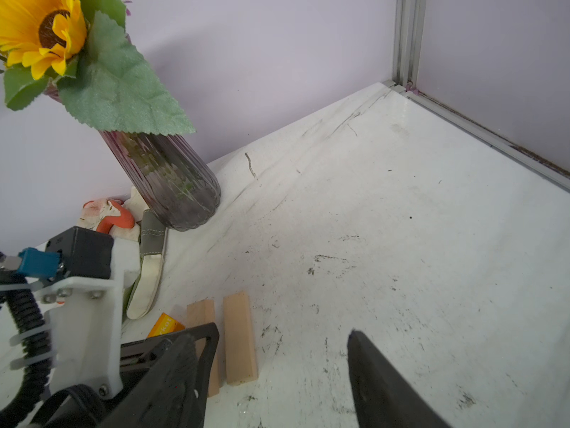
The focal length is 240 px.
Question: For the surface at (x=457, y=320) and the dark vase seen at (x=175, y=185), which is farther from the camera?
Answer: the dark vase seen at (x=175, y=185)

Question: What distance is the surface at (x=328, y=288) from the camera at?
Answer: 25.3 centimetres

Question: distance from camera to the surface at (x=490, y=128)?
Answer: 37.9 centimetres

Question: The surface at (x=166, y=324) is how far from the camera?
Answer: 25.3 centimetres

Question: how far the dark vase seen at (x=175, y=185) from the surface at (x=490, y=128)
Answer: 46.4 centimetres

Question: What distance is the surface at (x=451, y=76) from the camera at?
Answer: 40.4 centimetres

